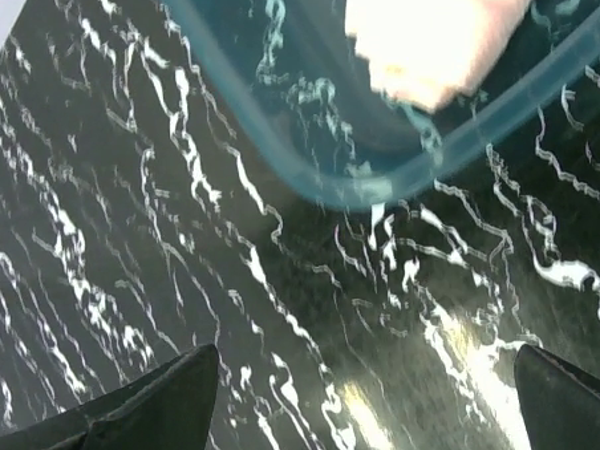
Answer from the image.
Q1. Left of the end effector or right of it, where's the towel seen at x=433, y=27?
A. left
B. right
A1. B

Q2. How far ahead of the fingertips, along the gripper's axis, is the towel seen at x=433, y=27?
A. 7.2 inches
B. 5.0 inches
A2. A

